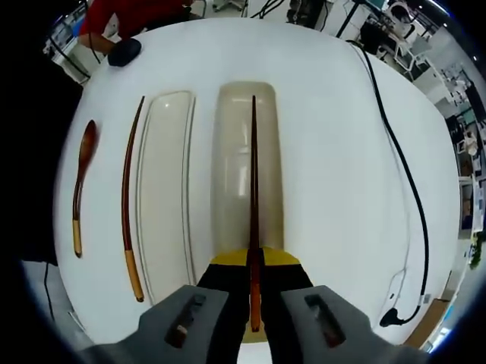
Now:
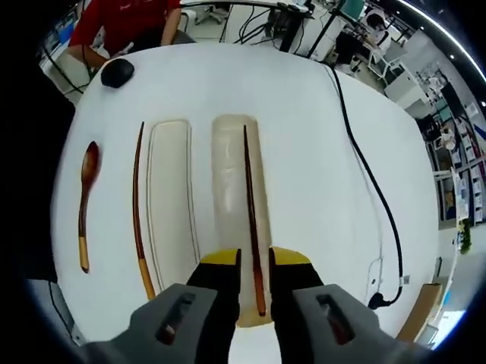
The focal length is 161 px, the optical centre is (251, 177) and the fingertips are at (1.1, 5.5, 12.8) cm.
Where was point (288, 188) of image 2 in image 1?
[309, 172]
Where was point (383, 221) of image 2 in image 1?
[412, 226]
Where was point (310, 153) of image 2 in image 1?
[338, 134]
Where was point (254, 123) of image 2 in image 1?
[271, 94]
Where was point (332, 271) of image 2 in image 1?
[347, 283]
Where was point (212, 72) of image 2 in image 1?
[225, 43]
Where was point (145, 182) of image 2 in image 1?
[137, 160]
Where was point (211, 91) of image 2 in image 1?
[223, 60]
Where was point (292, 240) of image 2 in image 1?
[310, 240]
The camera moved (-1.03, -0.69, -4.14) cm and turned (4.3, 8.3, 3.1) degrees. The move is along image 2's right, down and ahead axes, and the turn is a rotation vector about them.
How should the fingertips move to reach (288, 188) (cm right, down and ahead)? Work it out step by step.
In image 1: (309, 172)
Lens distortion: small
With the camera's turn undone = (309, 172) rotated by (-4.3, -8.3, -3.1) degrees = (284, 182)
Shift in y = 182 − 188 = -6 px, too small to triangulate
Depth ≈ 19.0 cm
Right of the camera = (x − centre x) × depth / focal length = (288 − 251) × 19.0 / 161 = 4.4 cm
Down from the camera = (y − centre y) × depth / focal length = (188 − 177) × 19.0 / 161 = 1.3 cm
Offset = (right, down, depth) − fingertips = (4.4, 1.3, 19.0) − (1.1, 5.5, 12.8) = (3.3, -4.2, 6.2) cm
Between the fingers? no
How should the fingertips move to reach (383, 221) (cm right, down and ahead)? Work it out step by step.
In image 1: (412, 226)
Lens distortion: too large to triangulate
Depth ≈ 21.0 cm
Right of the camera ≈ 23.8 cm
Down from the camera ≈ 8.1 cm
Offset = (right, down, depth) − fingertips = (23.8, 8.1, 21.0) − (1.1, 5.5, 12.8) = (22.7, 2.6, 8.2) cm
Between the fingers? no
